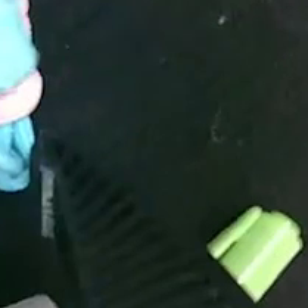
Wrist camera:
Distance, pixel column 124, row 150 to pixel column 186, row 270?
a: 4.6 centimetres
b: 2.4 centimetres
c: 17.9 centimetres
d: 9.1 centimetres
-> a
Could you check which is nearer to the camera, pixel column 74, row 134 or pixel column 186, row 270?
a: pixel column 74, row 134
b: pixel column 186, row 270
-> b
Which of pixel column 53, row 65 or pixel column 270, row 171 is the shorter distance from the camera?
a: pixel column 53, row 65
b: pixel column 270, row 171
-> a
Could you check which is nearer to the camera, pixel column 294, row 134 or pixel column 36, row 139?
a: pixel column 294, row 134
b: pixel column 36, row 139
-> b
